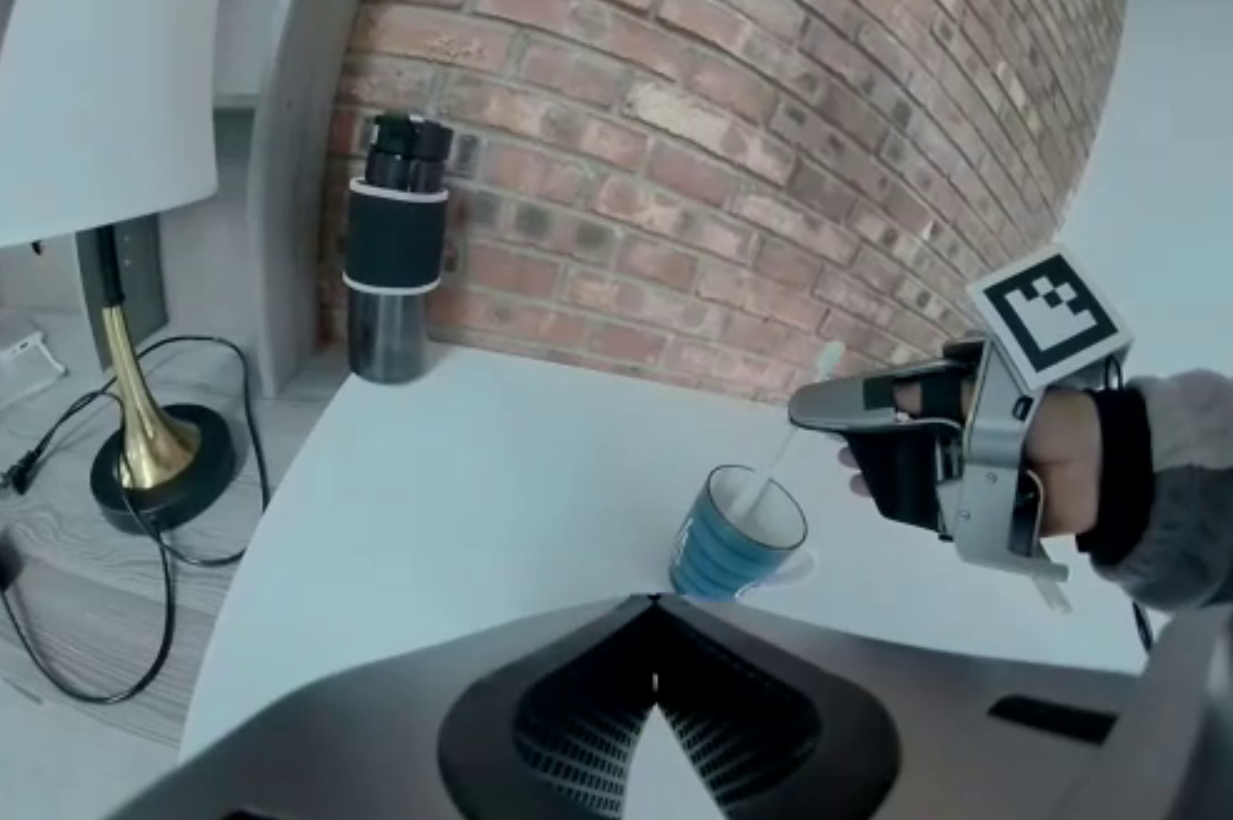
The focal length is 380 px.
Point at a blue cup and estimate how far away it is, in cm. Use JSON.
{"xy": [736, 541], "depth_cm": 21.7}
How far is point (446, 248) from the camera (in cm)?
38.1
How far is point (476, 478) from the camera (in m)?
0.300
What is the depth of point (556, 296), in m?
0.453
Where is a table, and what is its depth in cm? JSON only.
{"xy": [483, 486], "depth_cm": 29.8}
